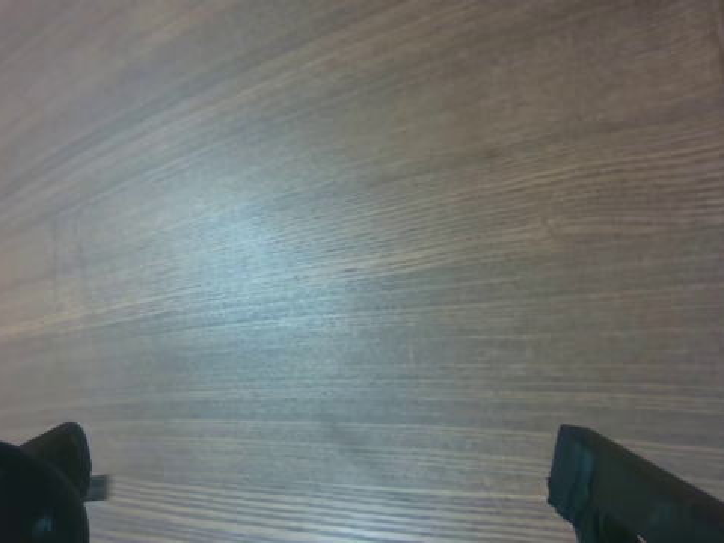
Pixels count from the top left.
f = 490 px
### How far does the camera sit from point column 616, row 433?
22.8 cm

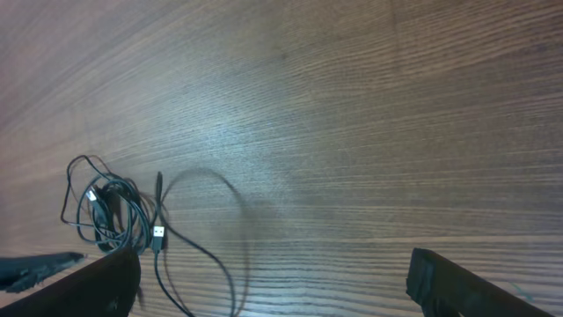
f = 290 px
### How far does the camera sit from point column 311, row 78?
25.5 cm

